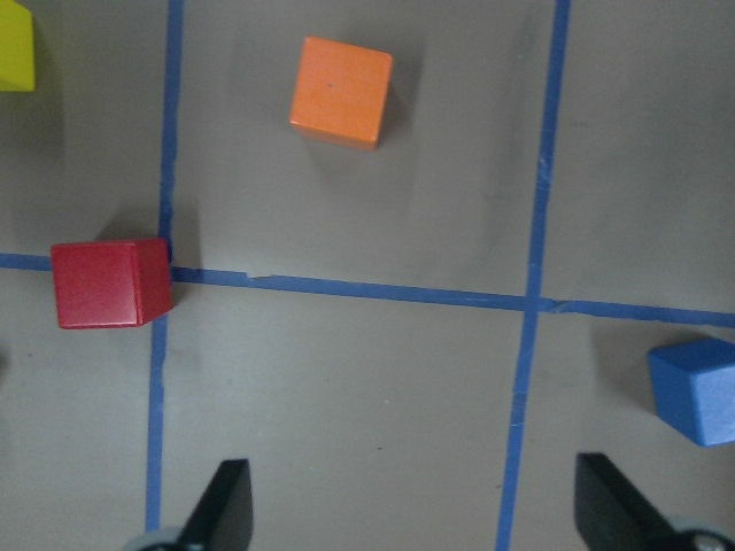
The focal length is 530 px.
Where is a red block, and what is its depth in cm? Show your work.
Pixel: (113, 284)
Endpoints: (109, 242), (114, 328)
Size in the image = sqrt((114 - 109)**2 + (328 - 242)**2) = 86 px
Physical size ~ 4.8 cm
Distance = focal length * physical size / size in the image = 530 * 4.8 / 86 = 29.6 cm
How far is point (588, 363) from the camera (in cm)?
35.9
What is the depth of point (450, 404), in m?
0.361
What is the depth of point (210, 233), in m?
0.345
